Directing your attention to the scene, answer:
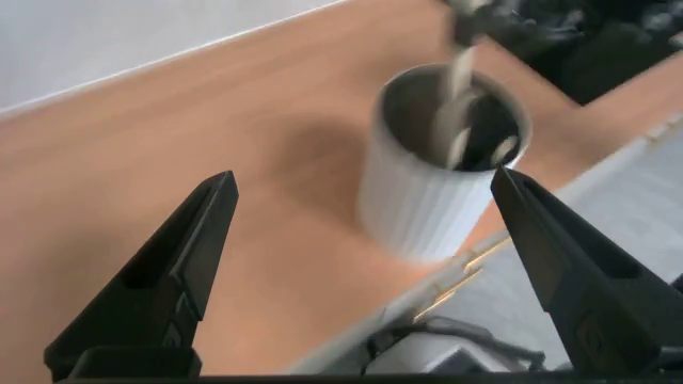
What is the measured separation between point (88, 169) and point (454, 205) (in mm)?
532

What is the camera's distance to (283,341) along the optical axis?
1.361 feet

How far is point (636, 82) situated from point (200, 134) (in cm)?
80.5

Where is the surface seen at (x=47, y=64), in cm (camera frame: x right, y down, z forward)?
(-49.4, -21.9, 57.7)

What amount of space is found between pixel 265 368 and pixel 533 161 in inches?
20.33

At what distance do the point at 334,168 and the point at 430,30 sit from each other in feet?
1.434

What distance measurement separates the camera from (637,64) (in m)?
0.665

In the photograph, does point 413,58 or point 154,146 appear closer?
point 154,146

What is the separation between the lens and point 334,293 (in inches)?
17.59

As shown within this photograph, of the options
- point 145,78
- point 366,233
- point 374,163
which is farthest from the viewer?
point 145,78

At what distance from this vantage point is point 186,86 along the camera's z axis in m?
0.626

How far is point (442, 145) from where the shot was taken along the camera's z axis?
34.4cm

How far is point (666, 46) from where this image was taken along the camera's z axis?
660mm

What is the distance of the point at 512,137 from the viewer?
34.7cm

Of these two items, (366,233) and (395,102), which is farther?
(366,233)

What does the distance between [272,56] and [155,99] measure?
231 mm

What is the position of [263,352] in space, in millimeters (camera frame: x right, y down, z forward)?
(-92, 186, 407)

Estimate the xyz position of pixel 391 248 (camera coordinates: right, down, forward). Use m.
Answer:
(0.067, 0.071, 0.472)

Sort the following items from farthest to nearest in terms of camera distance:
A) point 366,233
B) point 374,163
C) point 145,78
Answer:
point 145,78
point 366,233
point 374,163

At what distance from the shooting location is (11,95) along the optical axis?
0.584m

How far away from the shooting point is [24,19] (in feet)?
1.694

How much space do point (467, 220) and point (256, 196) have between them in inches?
11.61

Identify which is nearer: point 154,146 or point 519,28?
point 154,146
